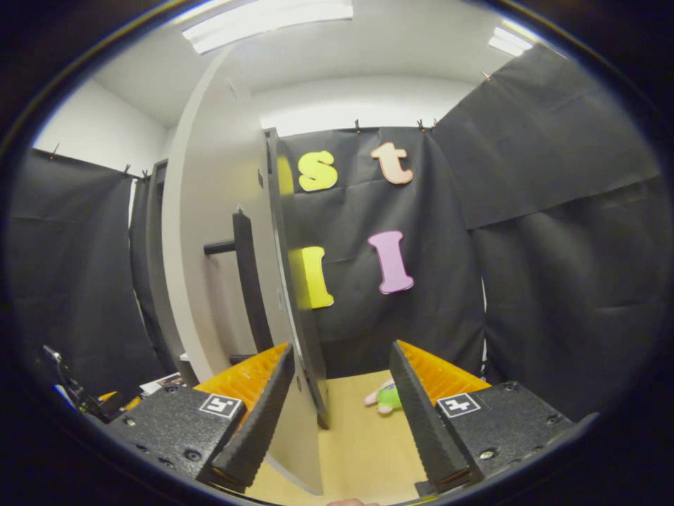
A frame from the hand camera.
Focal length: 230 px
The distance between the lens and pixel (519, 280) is 640mm.
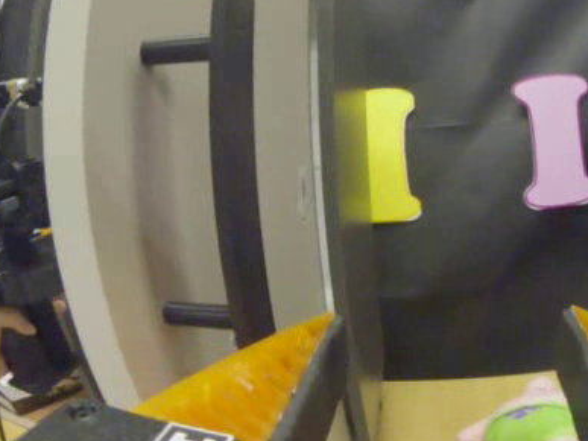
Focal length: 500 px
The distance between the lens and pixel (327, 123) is 445mm.
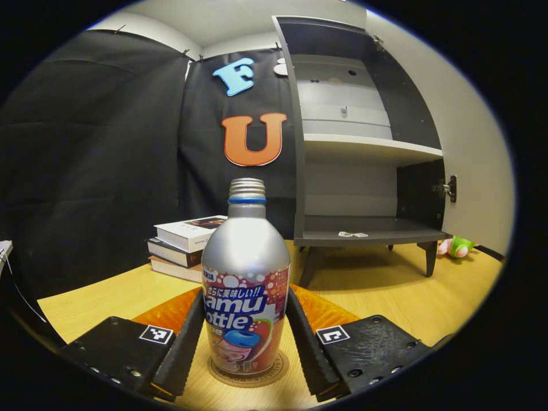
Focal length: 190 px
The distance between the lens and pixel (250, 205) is 111mm.
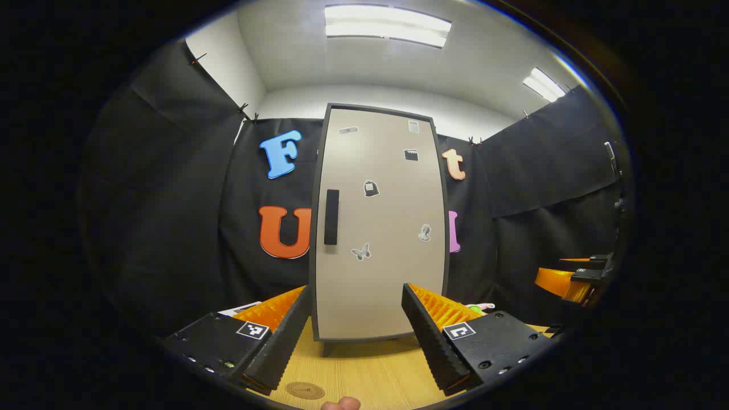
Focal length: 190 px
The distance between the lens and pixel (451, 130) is 1672mm.
